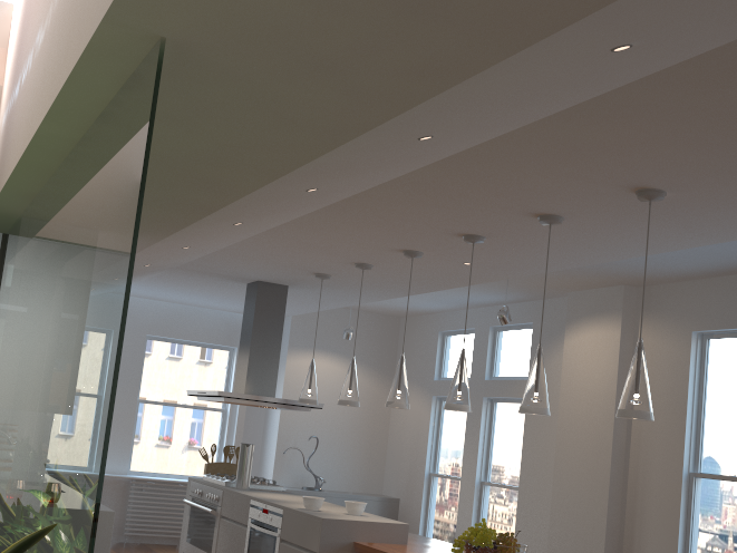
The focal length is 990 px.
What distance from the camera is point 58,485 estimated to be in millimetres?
2776

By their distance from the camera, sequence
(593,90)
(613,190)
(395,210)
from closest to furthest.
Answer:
1. (593,90)
2. (613,190)
3. (395,210)

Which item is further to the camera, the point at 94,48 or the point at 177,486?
the point at 177,486

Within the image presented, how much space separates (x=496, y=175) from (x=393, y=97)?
5.48ft

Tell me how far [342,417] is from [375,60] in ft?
27.9

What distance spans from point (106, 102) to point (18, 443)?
143 cm

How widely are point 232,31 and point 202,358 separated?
8.66 metres

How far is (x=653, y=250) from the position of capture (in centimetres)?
546

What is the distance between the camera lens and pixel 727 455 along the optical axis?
6708mm

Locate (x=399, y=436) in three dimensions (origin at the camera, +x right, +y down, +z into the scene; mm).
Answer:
(340, 1740, 10706)

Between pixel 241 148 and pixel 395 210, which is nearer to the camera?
pixel 241 148

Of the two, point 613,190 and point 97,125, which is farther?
point 613,190

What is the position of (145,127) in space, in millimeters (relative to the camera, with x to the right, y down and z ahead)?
(-556, -370, 2473)

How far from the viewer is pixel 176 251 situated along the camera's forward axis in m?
6.34

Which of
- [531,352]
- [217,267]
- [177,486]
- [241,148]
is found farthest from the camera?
[177,486]

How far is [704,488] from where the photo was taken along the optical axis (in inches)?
267

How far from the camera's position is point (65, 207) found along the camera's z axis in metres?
3.57

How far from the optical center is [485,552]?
5.14m

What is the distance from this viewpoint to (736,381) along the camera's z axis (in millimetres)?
6753

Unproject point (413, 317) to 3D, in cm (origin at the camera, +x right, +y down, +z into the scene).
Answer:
(49, 45, 1089)

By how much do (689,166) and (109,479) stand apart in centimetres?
775

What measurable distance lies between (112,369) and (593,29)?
137 cm

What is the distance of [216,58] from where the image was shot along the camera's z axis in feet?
8.49
